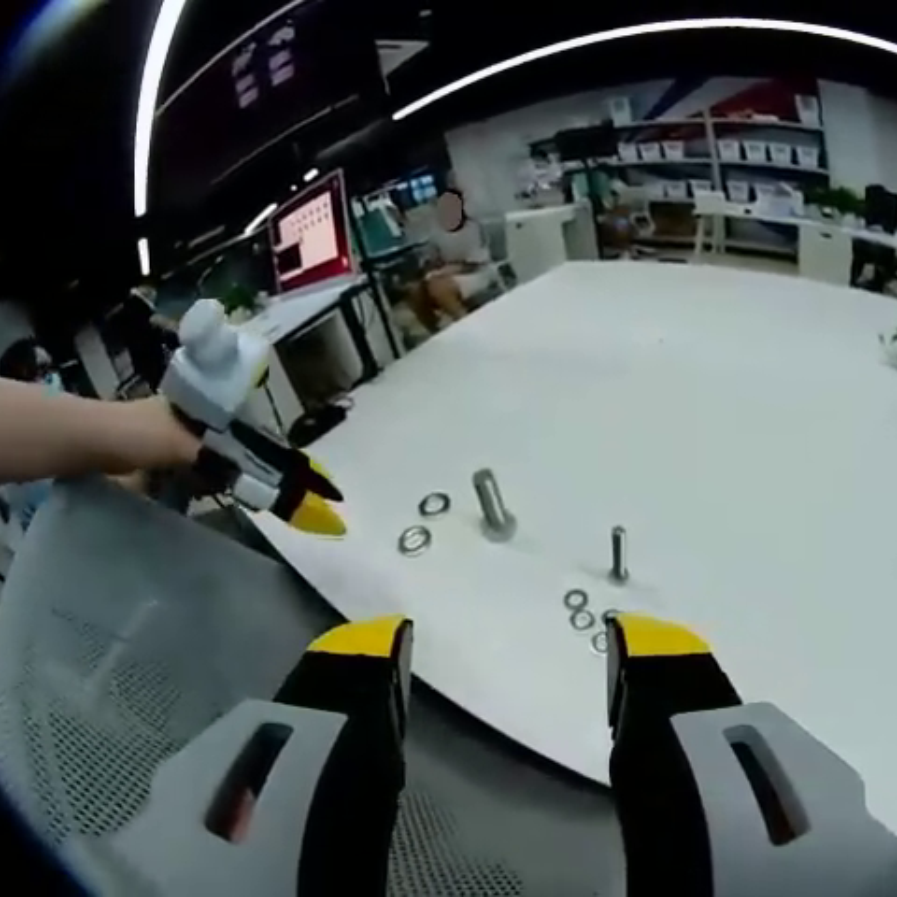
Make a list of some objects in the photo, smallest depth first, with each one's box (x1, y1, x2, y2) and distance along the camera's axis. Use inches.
- silver metal bolt: [609, 525, 630, 585], 11.1 in
- silver metal bolt: [473, 469, 516, 542], 13.9 in
- metal washer: [398, 525, 432, 557], 14.9 in
- metal washer: [419, 491, 450, 518], 16.3 in
- computer monitor: [269, 170, 355, 293], 28.8 in

